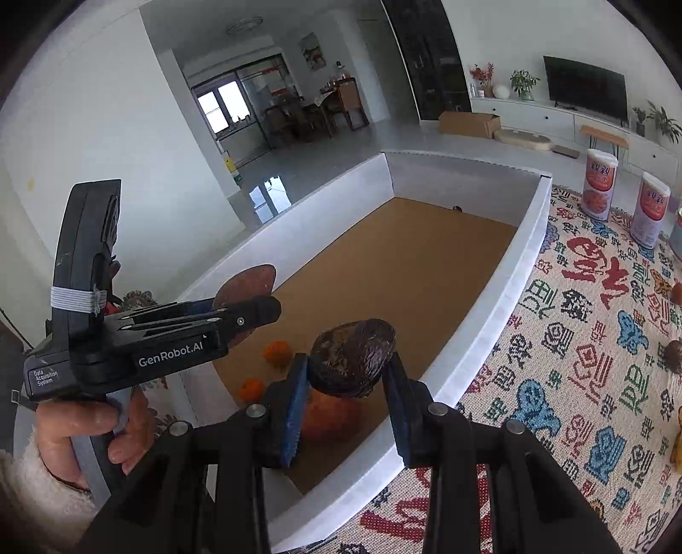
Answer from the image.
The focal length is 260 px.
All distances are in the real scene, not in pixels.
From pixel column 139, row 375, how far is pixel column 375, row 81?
15.0 ft
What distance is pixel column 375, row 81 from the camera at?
10.2 ft
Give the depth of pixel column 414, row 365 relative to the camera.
0.8 ft
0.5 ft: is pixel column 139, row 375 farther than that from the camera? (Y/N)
N
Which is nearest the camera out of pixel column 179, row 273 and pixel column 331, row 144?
pixel column 179, row 273
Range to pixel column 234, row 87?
11.3 ft
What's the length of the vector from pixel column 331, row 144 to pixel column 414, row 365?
11.9 ft
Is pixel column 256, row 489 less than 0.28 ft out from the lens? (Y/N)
Y
